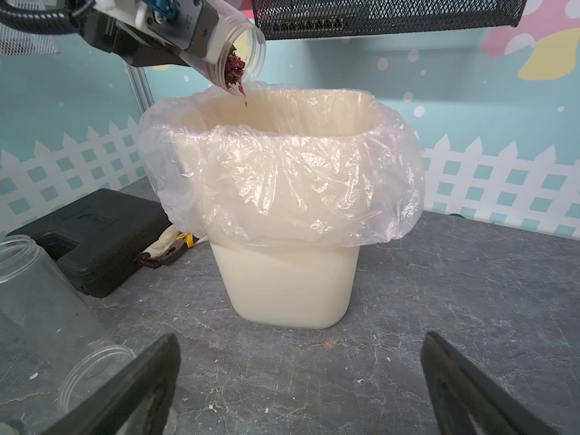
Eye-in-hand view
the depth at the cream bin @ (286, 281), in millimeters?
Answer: Approximately 285 mm.
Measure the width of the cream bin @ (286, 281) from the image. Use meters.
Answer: That'd be about 0.256 m.
